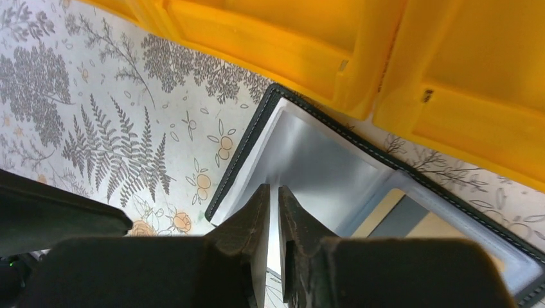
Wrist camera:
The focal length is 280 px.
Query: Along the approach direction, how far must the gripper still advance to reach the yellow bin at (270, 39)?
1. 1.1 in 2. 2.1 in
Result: 1.
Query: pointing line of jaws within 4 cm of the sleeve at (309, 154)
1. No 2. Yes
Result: 2.
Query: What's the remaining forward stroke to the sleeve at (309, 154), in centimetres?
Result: 1.9 cm
